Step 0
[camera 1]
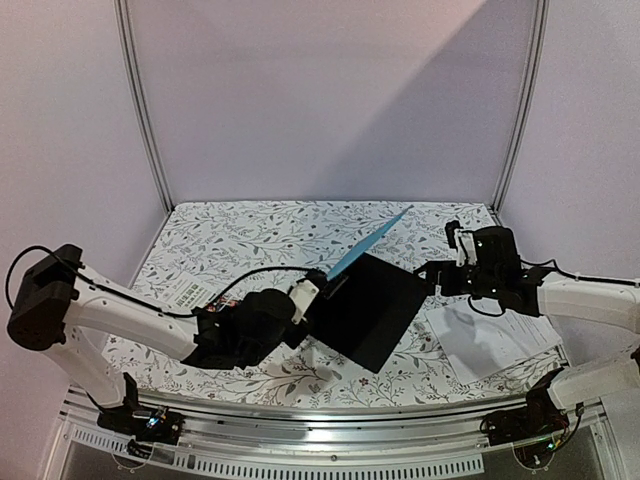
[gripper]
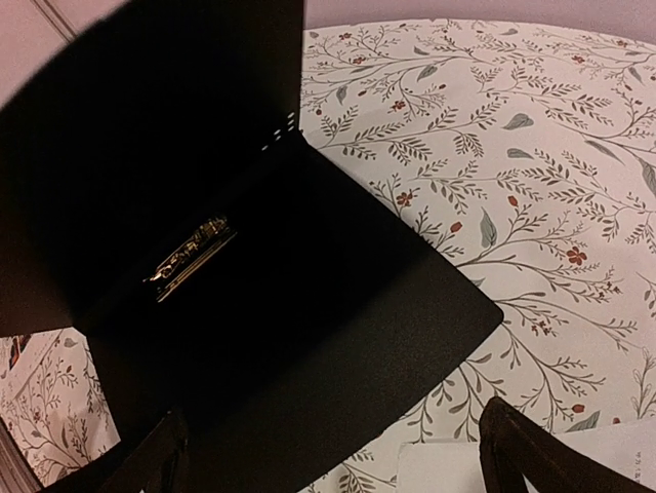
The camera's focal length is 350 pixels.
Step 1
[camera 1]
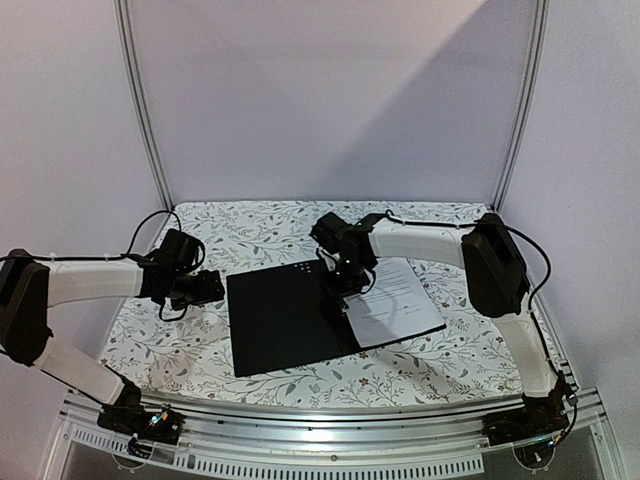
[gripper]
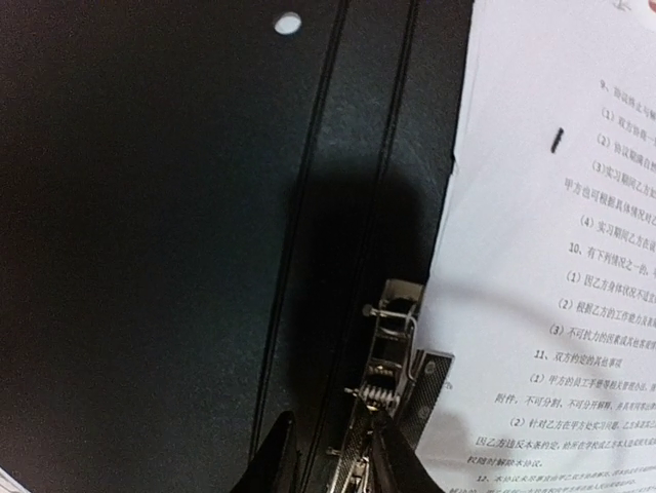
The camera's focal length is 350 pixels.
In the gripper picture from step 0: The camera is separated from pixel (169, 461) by 7.9 cm.
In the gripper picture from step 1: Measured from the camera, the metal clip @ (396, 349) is 9.6 cm away.
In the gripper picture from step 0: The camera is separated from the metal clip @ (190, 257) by 30.7 cm.
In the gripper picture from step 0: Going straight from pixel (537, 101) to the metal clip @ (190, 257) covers 35.9 cm.
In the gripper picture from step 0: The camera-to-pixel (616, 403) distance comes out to 15.0 cm.
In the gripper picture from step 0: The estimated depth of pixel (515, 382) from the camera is 18.1 cm.
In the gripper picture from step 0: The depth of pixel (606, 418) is 14.8 cm.
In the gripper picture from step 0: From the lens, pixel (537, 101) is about 27.1 cm away.
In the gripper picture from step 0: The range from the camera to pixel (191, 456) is 21.9 cm.
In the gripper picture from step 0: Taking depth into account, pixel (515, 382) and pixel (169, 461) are 19.0 cm apart.
